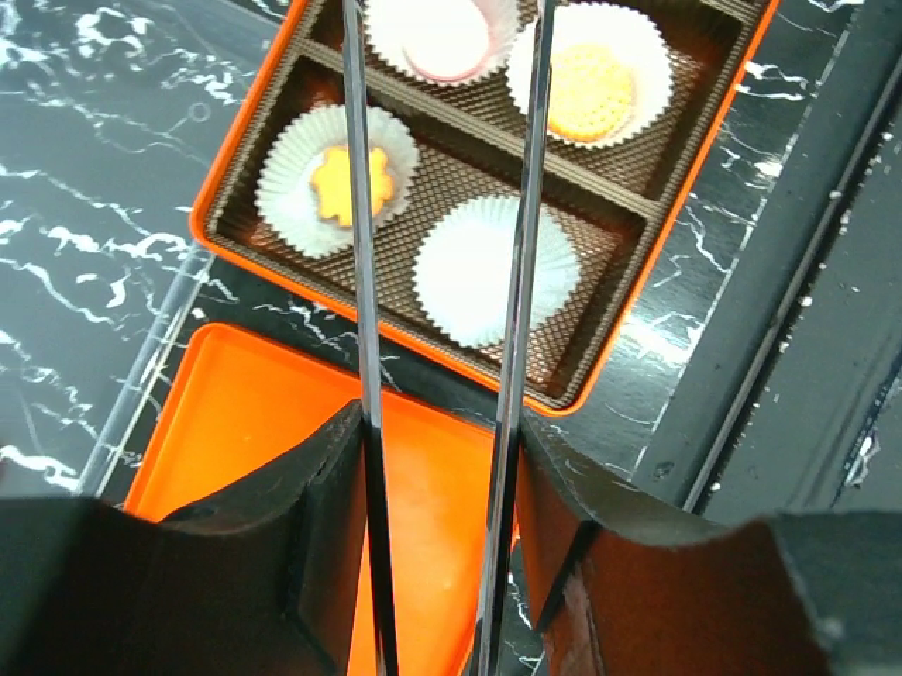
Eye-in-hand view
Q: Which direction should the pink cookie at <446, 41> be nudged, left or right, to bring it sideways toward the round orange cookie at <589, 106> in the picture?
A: right
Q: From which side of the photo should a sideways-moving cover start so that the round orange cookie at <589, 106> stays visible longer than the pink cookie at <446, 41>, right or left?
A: left
